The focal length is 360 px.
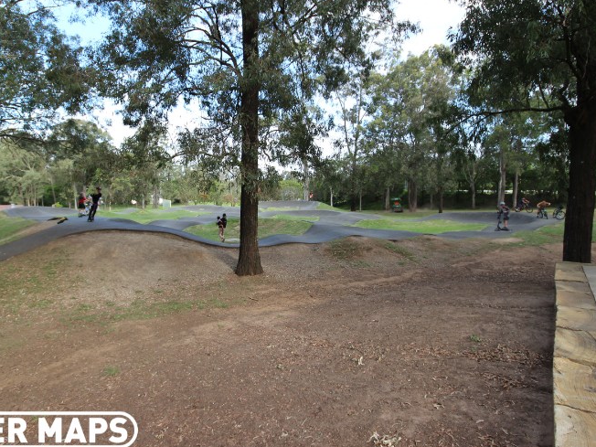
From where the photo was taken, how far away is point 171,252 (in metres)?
10.8

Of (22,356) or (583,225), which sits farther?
(583,225)

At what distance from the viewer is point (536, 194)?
39.1 m

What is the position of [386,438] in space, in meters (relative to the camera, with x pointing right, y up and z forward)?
(0.63, -1.58, 2.81)

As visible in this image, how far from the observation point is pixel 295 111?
8379 millimetres

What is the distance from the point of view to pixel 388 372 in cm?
391

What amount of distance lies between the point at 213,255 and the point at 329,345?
7122 mm

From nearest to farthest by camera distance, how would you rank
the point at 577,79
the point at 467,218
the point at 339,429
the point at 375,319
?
1. the point at 339,429
2. the point at 375,319
3. the point at 577,79
4. the point at 467,218

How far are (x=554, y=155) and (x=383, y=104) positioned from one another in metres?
23.4

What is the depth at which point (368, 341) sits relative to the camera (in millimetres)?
4889

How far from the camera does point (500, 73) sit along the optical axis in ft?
26.6

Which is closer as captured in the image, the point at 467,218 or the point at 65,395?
the point at 65,395

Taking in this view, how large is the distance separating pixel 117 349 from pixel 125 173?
4.08 meters

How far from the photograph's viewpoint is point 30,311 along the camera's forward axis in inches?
270

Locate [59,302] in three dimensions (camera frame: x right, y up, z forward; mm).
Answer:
(-5093, -1679, 7346)

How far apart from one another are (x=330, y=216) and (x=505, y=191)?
26457 mm

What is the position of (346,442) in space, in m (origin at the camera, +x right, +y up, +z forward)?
(0.35, -1.63, 2.82)

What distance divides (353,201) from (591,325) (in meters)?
40.8

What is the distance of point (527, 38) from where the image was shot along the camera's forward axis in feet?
20.6

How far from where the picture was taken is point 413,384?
3598 millimetres

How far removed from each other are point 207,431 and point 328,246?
34.1 ft

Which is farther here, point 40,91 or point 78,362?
point 40,91

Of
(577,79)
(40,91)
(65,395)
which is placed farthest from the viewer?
(40,91)
